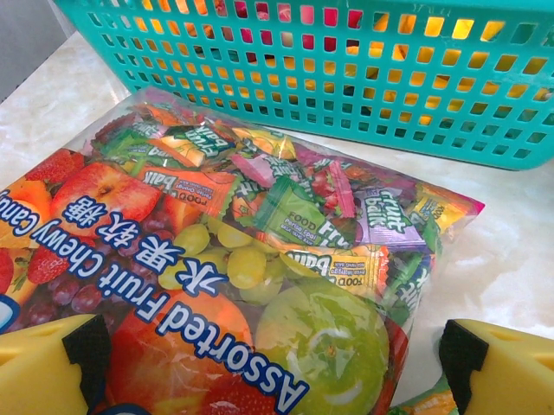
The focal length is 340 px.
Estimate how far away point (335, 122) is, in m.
0.207
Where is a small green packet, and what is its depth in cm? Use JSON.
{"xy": [287, 213], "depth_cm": 13.4}
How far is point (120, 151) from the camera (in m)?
0.153
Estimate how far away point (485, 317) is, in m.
0.149
